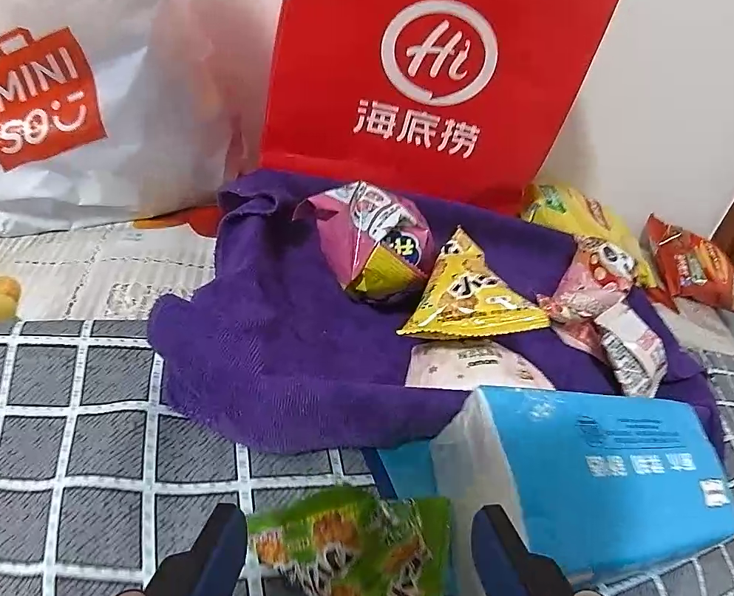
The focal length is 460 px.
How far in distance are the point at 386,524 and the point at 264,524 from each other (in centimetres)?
4.4

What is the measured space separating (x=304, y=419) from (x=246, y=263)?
0.327 ft

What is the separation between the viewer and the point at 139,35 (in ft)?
0.707

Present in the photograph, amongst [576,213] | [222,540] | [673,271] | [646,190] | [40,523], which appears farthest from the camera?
[646,190]

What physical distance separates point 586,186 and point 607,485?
0.463 metres

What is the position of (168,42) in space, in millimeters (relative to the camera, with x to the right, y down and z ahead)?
(-119, -169, 235)

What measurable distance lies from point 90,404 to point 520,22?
36.3 cm

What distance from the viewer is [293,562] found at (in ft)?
0.445

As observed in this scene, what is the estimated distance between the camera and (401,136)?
1.109 ft

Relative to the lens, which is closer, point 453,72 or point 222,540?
point 222,540

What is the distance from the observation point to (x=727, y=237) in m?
0.567

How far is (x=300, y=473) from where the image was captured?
0.613 feet

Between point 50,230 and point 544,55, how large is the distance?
1.287ft

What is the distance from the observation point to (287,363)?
19.2 centimetres

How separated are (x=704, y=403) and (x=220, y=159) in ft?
1.336

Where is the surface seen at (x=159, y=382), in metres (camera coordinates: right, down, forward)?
(-0.100, 0.037, 0.200)

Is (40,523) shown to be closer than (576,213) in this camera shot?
Yes

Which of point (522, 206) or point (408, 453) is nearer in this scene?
point (408, 453)

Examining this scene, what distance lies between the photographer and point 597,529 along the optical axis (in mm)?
137

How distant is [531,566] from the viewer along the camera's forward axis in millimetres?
76

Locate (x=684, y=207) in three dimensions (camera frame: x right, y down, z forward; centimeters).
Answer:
(46.8, -16.3, 55.3)

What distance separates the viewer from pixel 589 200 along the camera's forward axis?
46.6 centimetres

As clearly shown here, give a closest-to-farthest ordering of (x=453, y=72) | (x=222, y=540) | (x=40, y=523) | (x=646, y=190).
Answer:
(x=222, y=540) < (x=40, y=523) < (x=453, y=72) < (x=646, y=190)
